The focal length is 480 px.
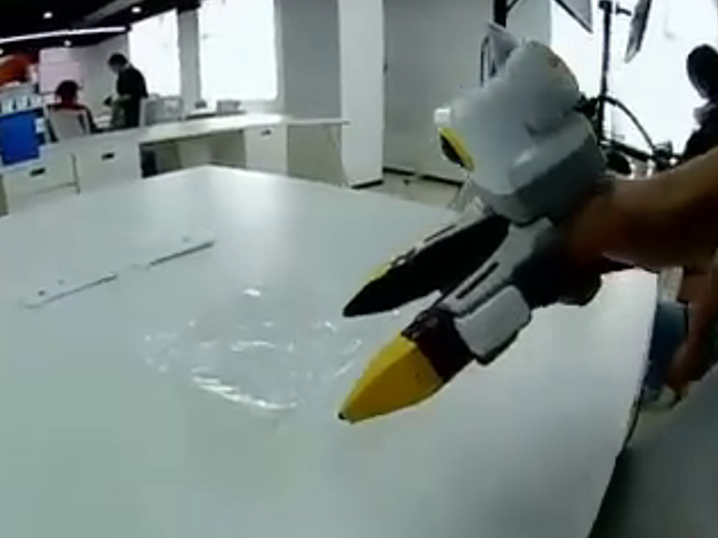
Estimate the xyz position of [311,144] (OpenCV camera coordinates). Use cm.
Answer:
(-37.9, -107.3, 405.8)

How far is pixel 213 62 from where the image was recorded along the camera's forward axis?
18.036ft

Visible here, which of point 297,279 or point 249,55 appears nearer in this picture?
point 297,279

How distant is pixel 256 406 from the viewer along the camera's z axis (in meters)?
0.344

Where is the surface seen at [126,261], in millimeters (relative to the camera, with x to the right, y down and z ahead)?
(-326, -19, 630)

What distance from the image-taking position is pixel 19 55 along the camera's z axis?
4892 millimetres

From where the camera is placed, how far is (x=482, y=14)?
4.159 m

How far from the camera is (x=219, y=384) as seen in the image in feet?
1.207

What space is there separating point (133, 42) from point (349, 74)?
12.890 feet

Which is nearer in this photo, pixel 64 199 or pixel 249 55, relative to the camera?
pixel 64 199

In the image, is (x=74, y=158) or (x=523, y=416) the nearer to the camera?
(x=523, y=416)

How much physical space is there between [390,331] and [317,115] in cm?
411.3

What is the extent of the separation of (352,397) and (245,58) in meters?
5.758

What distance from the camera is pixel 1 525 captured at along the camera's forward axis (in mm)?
197

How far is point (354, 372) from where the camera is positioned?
1.307 ft

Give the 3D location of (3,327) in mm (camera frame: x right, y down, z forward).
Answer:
(-393, 51, 430)

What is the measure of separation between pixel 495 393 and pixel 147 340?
321mm

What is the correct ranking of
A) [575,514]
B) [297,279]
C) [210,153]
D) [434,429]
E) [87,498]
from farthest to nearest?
1. [210,153]
2. [297,279]
3. [434,429]
4. [575,514]
5. [87,498]

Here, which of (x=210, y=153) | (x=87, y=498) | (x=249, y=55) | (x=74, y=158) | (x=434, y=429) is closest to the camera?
(x=87, y=498)

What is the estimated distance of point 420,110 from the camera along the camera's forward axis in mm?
4794

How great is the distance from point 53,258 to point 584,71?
4.431 metres

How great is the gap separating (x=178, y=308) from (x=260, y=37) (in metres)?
5.375

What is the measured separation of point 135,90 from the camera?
404.3cm
